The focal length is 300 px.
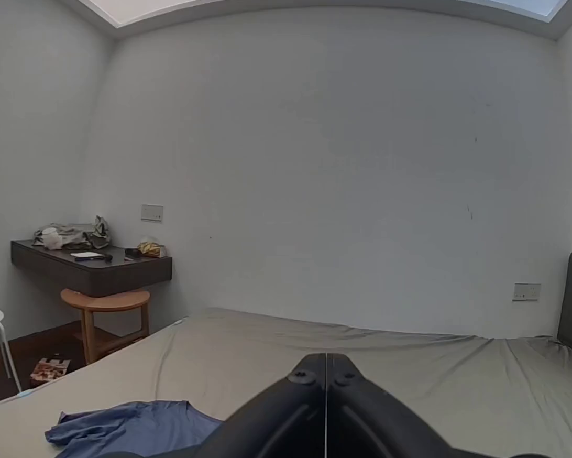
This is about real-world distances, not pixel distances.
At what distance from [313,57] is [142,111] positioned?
119.0cm

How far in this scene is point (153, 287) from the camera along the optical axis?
1760mm

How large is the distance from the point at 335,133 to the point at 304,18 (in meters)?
0.815

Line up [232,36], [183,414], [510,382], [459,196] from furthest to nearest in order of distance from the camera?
[232,36]
[459,196]
[510,382]
[183,414]

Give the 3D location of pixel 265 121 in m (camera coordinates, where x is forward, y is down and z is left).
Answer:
(1.574, -0.586, 0.121)

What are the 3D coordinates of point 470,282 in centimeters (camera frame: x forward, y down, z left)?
(128.9, 27.7, -91.8)

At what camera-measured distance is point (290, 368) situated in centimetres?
98.6

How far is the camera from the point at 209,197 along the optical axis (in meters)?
1.656

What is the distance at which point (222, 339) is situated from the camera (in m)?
1.197

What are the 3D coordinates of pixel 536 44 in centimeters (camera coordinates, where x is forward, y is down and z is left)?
(113.9, -115.8, -148.7)

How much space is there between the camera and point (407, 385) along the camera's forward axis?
0.860 metres

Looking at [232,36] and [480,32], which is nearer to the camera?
[480,32]

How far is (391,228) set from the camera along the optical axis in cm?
139.9

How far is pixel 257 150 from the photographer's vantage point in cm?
158.3

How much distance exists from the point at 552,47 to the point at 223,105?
2.116 m

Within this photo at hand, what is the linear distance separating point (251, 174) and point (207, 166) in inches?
11.01

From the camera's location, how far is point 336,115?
1.472 metres

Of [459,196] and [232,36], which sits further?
[232,36]

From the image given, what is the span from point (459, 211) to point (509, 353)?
2.439 ft

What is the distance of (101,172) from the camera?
1.898m

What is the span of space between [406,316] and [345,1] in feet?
6.023

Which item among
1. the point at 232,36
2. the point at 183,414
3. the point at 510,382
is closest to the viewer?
the point at 183,414

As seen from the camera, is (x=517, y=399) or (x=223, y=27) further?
(x=223, y=27)
